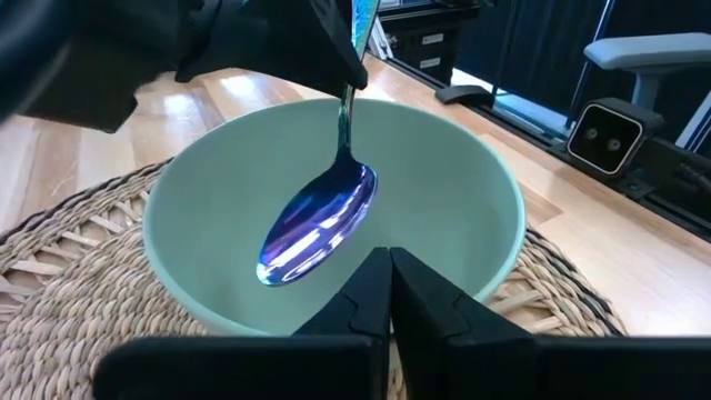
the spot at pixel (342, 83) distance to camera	7.0in
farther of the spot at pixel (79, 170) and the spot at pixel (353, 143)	the spot at pixel (79, 170)
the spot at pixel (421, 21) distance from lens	24.2in
